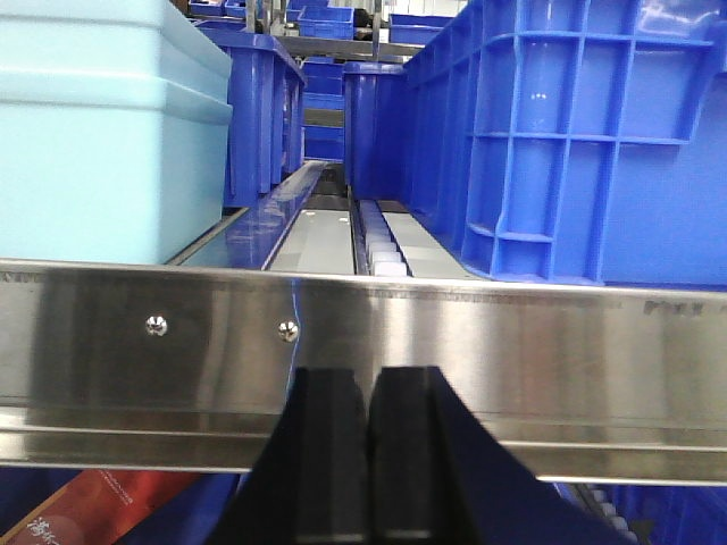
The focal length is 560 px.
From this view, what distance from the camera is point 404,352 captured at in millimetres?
245

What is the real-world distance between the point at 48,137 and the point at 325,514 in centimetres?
27.0

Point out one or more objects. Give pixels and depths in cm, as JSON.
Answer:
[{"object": "rail", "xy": [510, 341], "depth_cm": 24.5}, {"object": "dark blue crate", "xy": [567, 135], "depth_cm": 28.5}]

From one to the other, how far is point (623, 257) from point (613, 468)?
4.44 inches

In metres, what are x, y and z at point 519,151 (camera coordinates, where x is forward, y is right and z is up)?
(0.293, 0.082, 0.054)

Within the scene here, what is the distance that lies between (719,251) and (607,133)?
0.10 metres

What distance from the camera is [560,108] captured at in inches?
11.30

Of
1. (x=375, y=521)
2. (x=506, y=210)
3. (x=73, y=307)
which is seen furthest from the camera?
(x=506, y=210)

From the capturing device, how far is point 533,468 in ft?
0.85

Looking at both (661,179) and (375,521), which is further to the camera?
(661,179)

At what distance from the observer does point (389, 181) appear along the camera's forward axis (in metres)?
0.74

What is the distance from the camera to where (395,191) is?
742mm

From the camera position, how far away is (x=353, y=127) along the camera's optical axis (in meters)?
0.74

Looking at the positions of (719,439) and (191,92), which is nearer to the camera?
(719,439)

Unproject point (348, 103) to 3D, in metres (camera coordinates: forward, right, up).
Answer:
(0.766, -0.019, 0.205)

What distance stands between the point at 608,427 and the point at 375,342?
11.4 centimetres

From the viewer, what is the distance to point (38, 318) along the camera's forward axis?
0.24 meters

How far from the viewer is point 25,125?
0.894 feet
